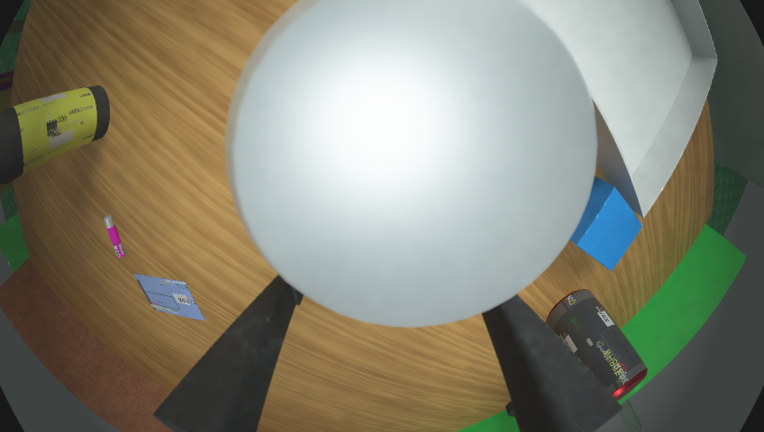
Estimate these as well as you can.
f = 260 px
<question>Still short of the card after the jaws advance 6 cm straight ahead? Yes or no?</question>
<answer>No.</answer>
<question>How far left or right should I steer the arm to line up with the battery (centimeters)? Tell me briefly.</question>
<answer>For the battery: 26.0 cm to the left.</answer>
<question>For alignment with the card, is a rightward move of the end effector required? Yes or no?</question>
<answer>No.</answer>
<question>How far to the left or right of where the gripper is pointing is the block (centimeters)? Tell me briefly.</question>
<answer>15.8 cm to the right, roughly.</answer>
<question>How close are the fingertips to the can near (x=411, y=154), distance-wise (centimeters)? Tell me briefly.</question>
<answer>I estimate 11.1 cm.</answer>
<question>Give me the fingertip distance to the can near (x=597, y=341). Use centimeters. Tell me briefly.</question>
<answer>20.6 cm away.</answer>
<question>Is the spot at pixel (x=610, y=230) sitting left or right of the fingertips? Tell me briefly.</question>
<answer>Confirmed: right.</answer>
